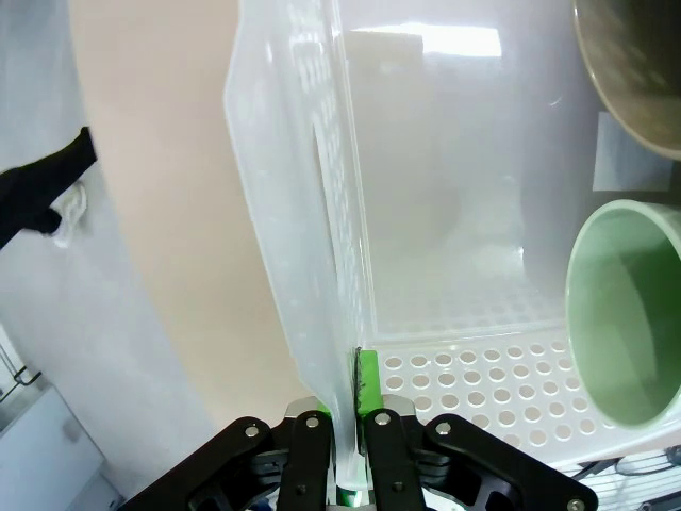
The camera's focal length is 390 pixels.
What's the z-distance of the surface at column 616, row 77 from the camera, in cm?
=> It's 13.6 centimeters away.
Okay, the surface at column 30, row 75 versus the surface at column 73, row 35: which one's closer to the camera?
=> I'd say the surface at column 73, row 35.
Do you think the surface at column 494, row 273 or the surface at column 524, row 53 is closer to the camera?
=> The surface at column 524, row 53 is closer.
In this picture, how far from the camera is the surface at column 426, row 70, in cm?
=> The camera is 16.3 centimeters from the surface at column 426, row 70.
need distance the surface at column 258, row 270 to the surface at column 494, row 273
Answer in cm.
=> About 14.4 centimeters, straight-line.
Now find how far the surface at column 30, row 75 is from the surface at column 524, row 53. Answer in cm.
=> Somewhere around 207.9 centimeters.
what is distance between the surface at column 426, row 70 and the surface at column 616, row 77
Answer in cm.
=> Around 9.7 centimeters.
